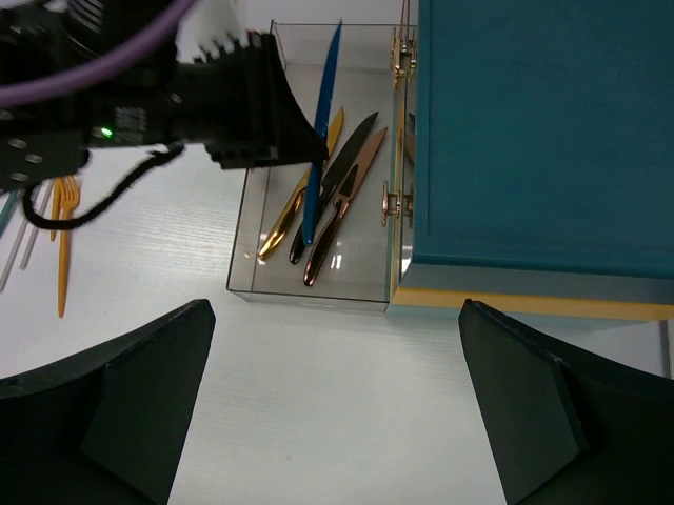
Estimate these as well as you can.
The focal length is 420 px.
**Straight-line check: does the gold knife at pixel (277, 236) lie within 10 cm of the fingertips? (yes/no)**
no

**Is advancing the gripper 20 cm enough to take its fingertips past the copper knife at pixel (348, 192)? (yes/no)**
no

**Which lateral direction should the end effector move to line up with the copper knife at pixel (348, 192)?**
right

